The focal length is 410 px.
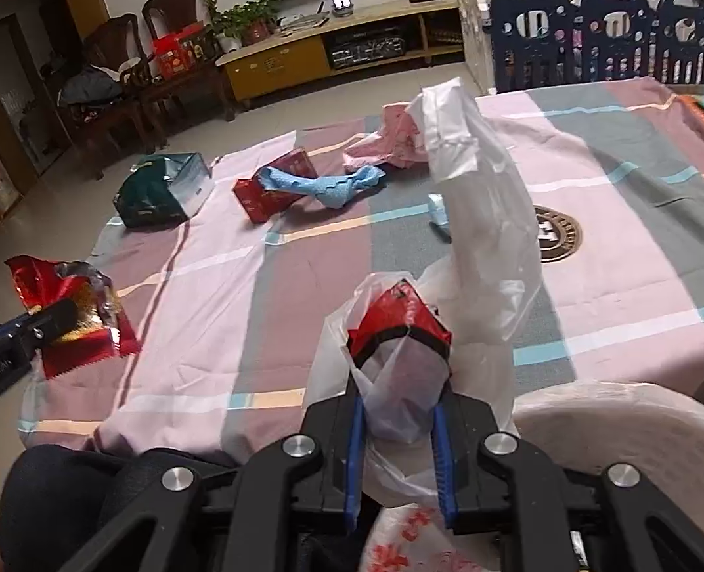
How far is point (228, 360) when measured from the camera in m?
0.357

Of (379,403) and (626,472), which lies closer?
(626,472)

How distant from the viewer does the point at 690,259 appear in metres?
0.280

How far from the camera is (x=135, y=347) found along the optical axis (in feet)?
0.744

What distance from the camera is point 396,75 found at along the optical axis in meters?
2.146

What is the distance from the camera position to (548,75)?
134.2 centimetres

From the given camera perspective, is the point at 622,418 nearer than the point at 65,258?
Yes

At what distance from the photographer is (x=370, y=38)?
6.677 feet

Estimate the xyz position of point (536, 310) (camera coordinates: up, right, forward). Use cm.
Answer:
(-2.1, 15.0, 30.5)

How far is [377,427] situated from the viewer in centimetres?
9.8

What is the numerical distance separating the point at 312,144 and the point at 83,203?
2.465m

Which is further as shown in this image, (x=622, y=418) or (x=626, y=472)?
(x=622, y=418)

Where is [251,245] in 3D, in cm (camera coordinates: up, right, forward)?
(4.7, -12.0, 47.2)

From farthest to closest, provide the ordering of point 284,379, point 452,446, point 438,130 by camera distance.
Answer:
point 284,379 > point 438,130 > point 452,446

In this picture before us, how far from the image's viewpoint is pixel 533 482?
2.45 inches

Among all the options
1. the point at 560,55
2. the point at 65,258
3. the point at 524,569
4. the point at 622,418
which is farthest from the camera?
the point at 65,258

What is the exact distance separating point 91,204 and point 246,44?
1420 mm

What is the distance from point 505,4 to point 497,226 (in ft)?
5.108

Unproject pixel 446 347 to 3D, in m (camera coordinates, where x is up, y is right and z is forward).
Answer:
(-0.015, 0.023, 0.097)

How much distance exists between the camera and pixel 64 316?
7.53 inches

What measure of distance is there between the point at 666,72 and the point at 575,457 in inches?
72.66

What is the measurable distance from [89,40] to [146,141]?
3.640 ft

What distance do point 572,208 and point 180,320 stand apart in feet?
1.435
